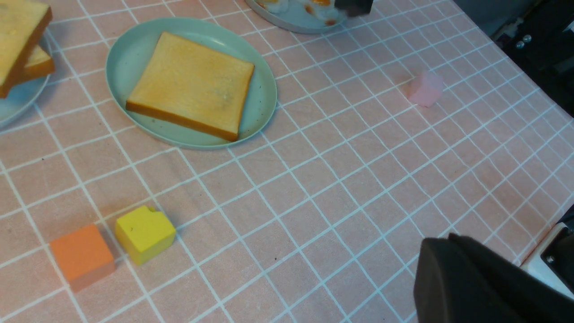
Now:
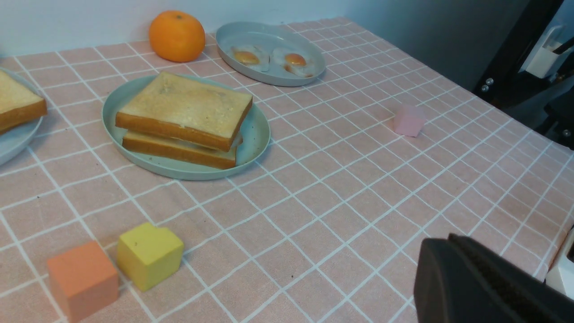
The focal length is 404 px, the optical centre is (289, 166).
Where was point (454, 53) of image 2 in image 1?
out of view
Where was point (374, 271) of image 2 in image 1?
[353, 257]
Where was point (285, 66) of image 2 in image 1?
[306, 6]
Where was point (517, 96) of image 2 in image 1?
[552, 56]
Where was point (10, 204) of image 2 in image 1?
[16, 165]
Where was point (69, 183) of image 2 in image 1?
[73, 144]
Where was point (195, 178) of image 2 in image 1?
[195, 148]
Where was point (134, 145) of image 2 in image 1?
[137, 108]
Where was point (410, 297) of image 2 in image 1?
[380, 285]
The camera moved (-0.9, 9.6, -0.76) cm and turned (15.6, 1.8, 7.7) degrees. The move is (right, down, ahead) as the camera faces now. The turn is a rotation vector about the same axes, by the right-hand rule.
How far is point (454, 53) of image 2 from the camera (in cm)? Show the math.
Match in image 1: out of view, so can't triangulate
Depth ~ 160.0 cm
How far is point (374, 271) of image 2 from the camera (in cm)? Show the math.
Match in image 1: (353, 257)
Lens distortion: small
Without the rotation = (353, 257) rotated by (-15.6, -1.8, -7.7) degrees = (367, 372)
Parallax in y = 372 - 271 = 101 px
Pixels from centre = 372 - 166 = 206 px
Depth = (focal length * move down - pixels from centre * move ahead) / parallax = (404 * 9.6 - 206 * (-0.76)) / 101 = (3878.4 - (-156.56)) / 101 = 4034.96 / 101 = 40.0 cm
